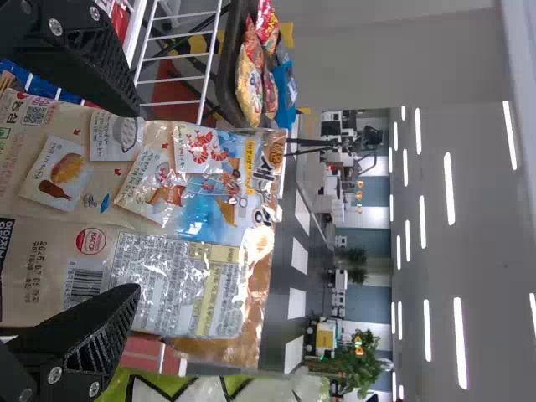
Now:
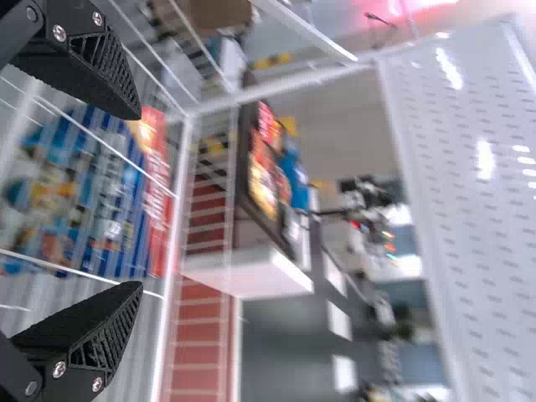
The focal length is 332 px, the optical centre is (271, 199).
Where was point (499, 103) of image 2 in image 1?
out of view
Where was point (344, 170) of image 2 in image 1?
[336, 99]
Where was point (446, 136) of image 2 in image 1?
out of view
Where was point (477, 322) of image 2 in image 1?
out of view
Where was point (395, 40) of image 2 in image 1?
out of view
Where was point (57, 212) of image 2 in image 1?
out of view
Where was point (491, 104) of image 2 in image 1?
out of view
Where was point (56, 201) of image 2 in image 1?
out of view
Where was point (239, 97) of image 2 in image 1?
out of view
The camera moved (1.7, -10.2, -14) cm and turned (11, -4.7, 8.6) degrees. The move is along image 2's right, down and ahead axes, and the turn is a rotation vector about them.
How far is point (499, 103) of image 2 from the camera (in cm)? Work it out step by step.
Match in image 1: out of view, so can't triangulate
Depth ≈ 40.3 cm
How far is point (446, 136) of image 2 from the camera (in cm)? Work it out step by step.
Match in image 1: out of view, so can't triangulate
Depth ≈ 41.1 cm
